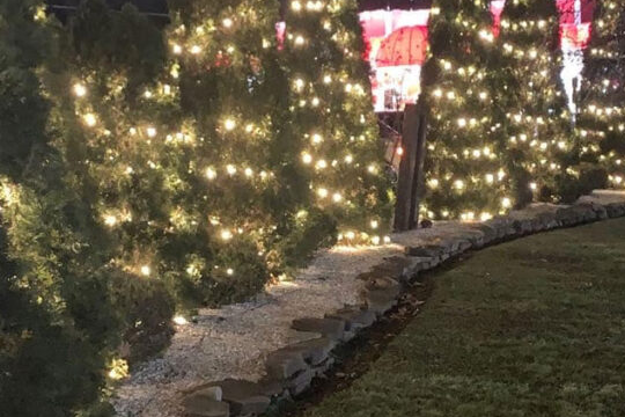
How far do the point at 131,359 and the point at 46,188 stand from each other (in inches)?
126

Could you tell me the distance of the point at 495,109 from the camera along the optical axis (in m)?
12.1

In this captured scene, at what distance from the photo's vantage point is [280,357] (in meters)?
5.56

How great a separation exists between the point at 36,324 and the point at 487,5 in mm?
10740

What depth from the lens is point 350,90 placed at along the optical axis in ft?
32.0

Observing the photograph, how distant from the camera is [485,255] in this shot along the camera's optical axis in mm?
9621

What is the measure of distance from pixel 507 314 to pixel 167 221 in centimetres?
275

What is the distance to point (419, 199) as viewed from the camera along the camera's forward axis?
11.1m

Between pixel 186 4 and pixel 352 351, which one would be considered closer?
pixel 352 351

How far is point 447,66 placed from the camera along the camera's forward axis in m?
11.6

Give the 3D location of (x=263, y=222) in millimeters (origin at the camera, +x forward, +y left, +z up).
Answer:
(7537, 421, -126)

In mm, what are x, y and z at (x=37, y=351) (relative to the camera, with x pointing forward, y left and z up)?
(2233, 698, -364)

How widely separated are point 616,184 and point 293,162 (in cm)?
868

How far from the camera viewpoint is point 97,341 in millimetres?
2470

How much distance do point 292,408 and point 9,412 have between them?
3041 millimetres

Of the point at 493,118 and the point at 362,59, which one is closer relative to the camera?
the point at 362,59

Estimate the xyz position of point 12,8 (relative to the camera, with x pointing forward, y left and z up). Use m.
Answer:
(2.73, 0.92, 0.61)

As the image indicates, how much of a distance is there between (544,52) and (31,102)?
39.0 feet

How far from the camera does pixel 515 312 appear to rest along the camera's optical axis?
6.96 meters

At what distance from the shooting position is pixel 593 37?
4.64m

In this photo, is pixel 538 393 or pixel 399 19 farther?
pixel 399 19

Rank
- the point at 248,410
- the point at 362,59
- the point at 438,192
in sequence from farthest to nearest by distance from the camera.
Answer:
the point at 438,192 > the point at 362,59 > the point at 248,410

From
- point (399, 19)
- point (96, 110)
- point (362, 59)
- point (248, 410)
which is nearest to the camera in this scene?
point (248, 410)
